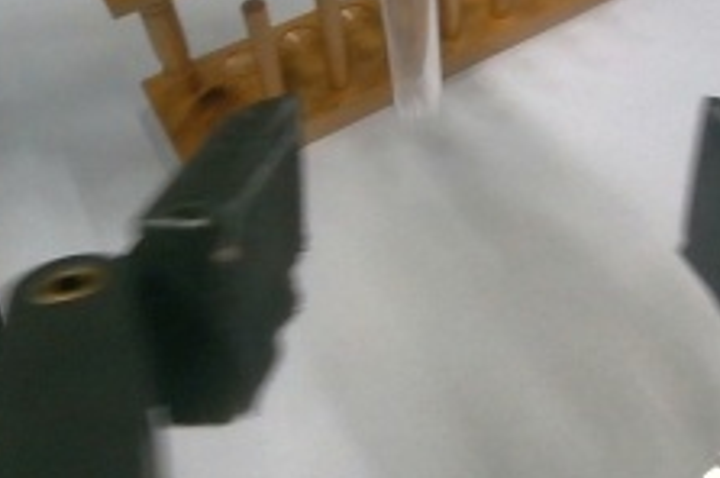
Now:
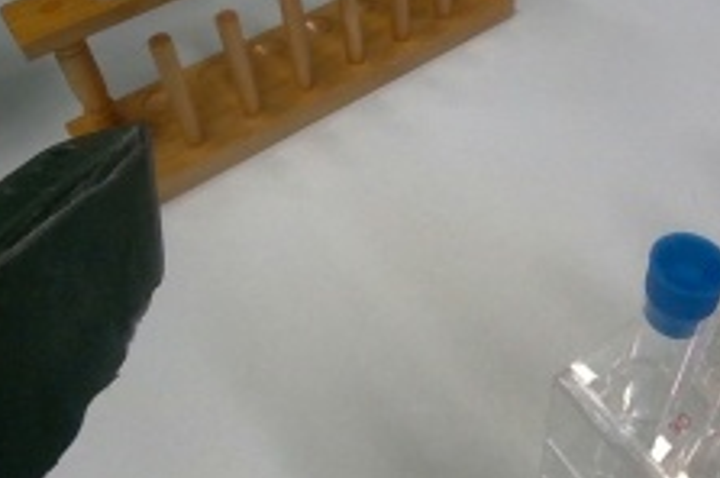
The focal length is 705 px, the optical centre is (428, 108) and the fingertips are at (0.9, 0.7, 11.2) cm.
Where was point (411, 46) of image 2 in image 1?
[508, 24]
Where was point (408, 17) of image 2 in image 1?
out of view
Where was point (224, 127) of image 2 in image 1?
[310, 98]
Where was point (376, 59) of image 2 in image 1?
[470, 36]
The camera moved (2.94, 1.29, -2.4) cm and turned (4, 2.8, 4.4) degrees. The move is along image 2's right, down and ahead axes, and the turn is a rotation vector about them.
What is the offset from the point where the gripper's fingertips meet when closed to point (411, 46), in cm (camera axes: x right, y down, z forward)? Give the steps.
Same point in image 1: (508, 24)
Lens distortion: small
Without the rotation = (508, 24) rotated by (-4, -2.8, -4.4) degrees = (468, 69)
Shift in x = 468 - 411 = 57 px
Pixels from centre = 468 - 428 = 40 px
Depth = (focal length * move right - pixels from centre * move ahead) / shift = (705 * 2.94 - 40 * (-2.4)) / 57 = (2072.7 - (-96)) / 57 = 2168.7 / 57 = 38.0 cm
Right of the camera = (x - centre x) * depth / focal length = (411 - 428) * 38.0 / 705 = -0.9 cm
Down from the camera = (y - centre y) * depth / focal length = (46 - 108) * 38.0 / 705 = -3.3 cm
From the fingertips = (right, down, depth) - fingertips = (-0.9, -3.3, 38.0) - (0.9, 0.7, 11.2) = (-1.8, -4.0, 26.8) cm
Between the fingers? no
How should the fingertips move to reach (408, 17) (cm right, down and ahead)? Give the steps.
Same point in image 1: out of view, so can't triangulate
Estimated depth ~ 37.0 cm
Right of the camera = (x - centre x) * depth / focal length = (408 - 428) * 37.0 / 705 = -1.0 cm
Down from the camera = (y - centre y) * depth / focal length = (17 - 108) * 37.0 / 705 = -4.8 cm
From the fingertips = (right, down, depth) - fingertips = (-1.0, -4.8, 37.0) - (0.9, 0.7, 11.2) = (-1.9, -5.5, 25.8) cm
Between the fingers? no
